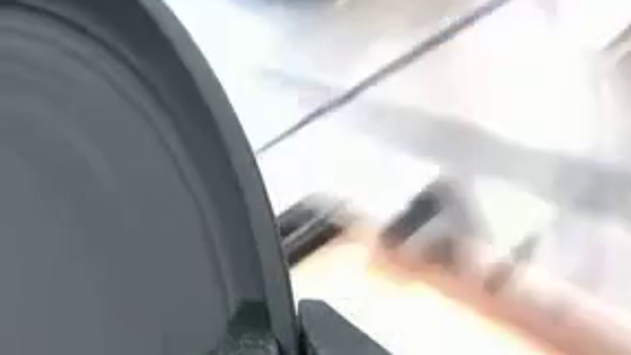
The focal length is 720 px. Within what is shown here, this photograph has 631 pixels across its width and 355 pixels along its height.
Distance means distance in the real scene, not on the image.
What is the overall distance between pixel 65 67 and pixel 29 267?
4.3 cm

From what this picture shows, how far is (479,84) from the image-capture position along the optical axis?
2974 mm

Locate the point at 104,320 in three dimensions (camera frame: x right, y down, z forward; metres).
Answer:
(-0.042, 0.028, 0.136)

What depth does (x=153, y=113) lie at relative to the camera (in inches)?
5.38

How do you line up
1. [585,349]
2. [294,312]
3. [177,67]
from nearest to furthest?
[294,312] < [177,67] < [585,349]

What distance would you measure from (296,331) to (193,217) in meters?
0.044

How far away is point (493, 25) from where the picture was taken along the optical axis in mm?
2947

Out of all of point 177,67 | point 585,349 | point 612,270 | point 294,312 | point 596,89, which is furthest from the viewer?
point 596,89

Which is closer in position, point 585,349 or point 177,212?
point 177,212

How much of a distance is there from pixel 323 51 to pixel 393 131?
1.690 ft

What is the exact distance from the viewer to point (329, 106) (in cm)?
316.8

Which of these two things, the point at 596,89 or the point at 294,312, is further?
the point at 596,89

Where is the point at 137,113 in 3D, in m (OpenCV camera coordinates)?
(-0.035, -0.013, 0.138)

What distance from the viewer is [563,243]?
2.117 metres

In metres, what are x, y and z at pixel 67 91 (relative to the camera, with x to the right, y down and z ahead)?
(-0.052, -0.018, 0.146)

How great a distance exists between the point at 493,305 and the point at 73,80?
57.1 cm

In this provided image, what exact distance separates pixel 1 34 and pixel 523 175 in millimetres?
2417

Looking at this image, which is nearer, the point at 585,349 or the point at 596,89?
the point at 585,349

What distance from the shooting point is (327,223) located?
0.840 m

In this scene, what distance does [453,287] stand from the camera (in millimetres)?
693

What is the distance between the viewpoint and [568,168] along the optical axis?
2404 mm

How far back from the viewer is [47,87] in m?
0.148

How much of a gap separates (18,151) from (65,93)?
0.056ft
